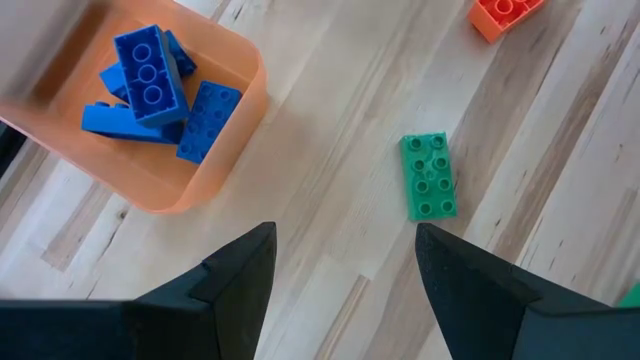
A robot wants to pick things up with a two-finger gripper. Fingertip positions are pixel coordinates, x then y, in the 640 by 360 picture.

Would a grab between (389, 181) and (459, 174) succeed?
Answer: Yes

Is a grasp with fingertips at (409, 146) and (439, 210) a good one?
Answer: No

